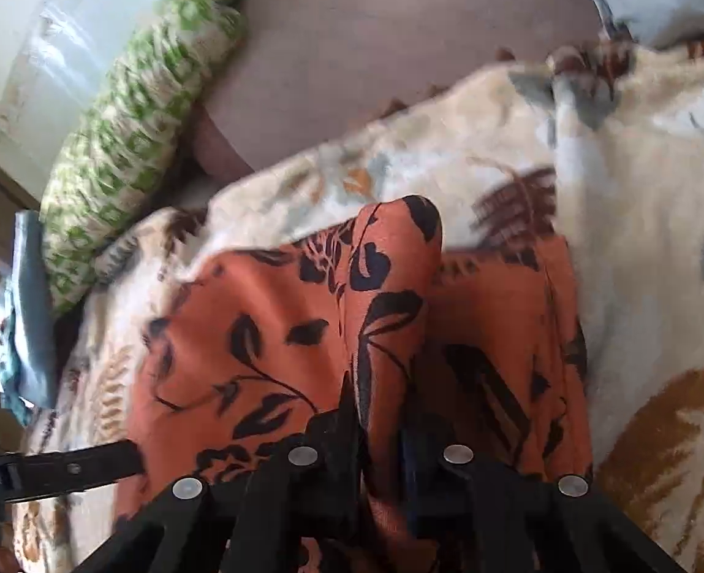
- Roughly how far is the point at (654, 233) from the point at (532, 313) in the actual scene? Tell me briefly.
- Looks like 9.2 centimeters.
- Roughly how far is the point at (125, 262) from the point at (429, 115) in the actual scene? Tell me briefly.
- Looks like 44.6 centimeters.
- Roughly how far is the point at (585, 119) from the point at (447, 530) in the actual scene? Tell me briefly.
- Looks like 22.5 centimeters.
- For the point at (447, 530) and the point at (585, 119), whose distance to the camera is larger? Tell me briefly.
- The point at (585, 119) is more distant.
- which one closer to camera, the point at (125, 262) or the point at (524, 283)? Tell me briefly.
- Going with the point at (524, 283).
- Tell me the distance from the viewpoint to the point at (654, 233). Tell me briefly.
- The camera is 14.0 centimeters from the point at (654, 233).
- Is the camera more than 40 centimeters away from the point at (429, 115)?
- No.
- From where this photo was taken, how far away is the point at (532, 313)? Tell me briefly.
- 12.4 centimeters, roughly.
